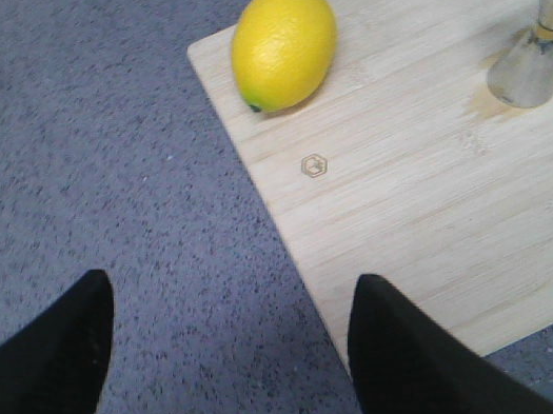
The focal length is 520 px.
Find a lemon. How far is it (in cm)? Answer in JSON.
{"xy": [283, 42], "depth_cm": 31.5}
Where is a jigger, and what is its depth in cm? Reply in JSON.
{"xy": [522, 77], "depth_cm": 32.5}
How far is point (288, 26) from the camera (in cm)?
31.5
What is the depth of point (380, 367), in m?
0.098
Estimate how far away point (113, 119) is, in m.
0.402
